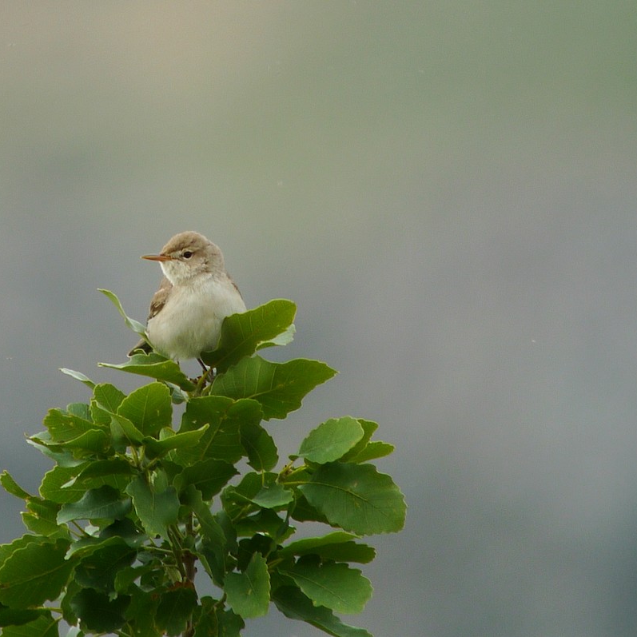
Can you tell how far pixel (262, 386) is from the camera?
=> about 64.1 cm
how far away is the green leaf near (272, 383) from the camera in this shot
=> about 64.0 cm
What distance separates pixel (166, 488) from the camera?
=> about 61.2 cm
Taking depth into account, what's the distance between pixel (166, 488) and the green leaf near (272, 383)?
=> about 6.7 cm
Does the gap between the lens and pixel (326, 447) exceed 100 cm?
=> no
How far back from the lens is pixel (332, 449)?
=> about 62.2 cm
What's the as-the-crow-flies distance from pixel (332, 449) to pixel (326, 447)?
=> about 0.3 cm
